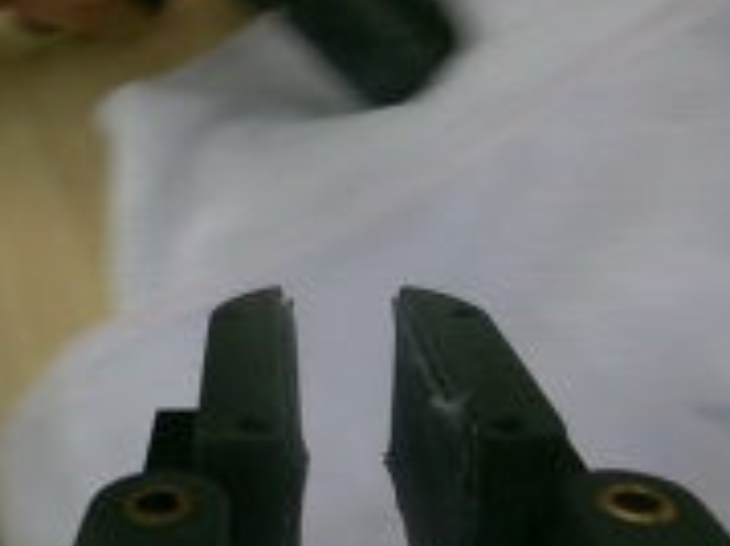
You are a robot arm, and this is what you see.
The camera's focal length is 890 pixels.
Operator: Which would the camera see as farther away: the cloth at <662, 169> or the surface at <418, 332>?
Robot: The cloth at <662, 169> is more distant.
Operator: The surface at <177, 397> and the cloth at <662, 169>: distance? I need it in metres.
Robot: About 0.117 metres.
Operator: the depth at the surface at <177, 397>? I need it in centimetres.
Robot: Somewhere near 19.5 centimetres.
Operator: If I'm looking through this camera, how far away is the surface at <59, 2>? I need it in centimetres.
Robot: I'd estimate 26.7 centimetres.
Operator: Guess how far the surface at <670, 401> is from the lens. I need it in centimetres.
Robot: That's 17.0 centimetres.
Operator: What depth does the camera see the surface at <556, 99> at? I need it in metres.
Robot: It's roughly 0.217 metres from the lens.
